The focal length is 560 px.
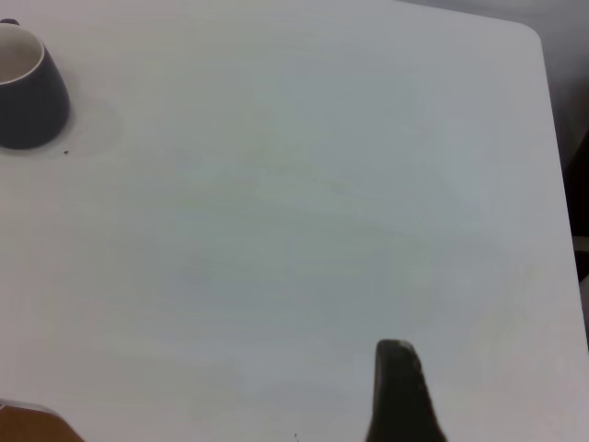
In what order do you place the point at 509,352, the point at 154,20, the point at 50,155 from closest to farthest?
1. the point at 509,352
2. the point at 50,155
3. the point at 154,20

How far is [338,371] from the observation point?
0.47 m

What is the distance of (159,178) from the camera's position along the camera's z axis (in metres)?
0.54

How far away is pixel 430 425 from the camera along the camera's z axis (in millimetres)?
92

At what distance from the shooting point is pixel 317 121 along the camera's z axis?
0.60 m

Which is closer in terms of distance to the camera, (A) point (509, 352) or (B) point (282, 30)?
(A) point (509, 352)

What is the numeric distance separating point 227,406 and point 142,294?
12.1 centimetres

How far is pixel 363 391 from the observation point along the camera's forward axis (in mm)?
465

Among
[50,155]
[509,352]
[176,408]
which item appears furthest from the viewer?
[50,155]

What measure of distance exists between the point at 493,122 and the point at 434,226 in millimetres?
159

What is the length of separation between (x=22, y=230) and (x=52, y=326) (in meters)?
0.10

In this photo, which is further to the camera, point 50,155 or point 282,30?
point 282,30

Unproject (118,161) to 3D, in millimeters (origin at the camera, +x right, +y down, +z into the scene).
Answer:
(-167, -63, 548)

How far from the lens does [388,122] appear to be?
607 mm

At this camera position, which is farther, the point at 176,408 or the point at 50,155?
the point at 50,155

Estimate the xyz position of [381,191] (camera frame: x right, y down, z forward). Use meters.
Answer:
(0.092, -0.035, 0.562)

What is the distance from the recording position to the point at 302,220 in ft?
1.76

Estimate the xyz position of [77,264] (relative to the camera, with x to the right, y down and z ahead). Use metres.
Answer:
(-0.185, 0.034, 0.493)

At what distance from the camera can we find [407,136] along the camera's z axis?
0.60 metres

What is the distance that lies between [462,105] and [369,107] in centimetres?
10.7

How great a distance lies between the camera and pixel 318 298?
500 mm

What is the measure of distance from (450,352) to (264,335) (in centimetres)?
16.2

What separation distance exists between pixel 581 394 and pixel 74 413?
1.372ft
